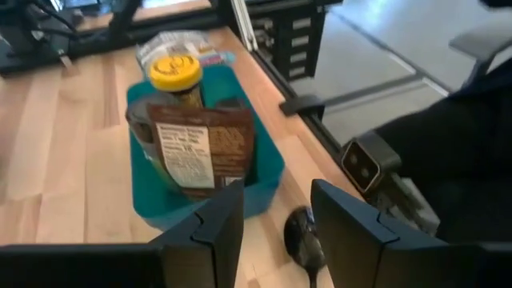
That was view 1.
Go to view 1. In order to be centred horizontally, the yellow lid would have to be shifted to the right.
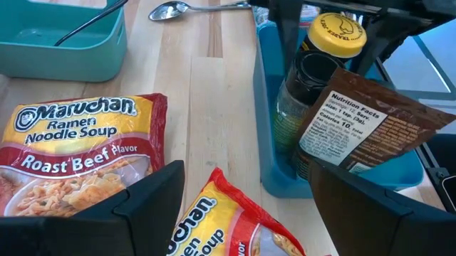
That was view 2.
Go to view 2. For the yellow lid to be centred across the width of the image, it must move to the left.
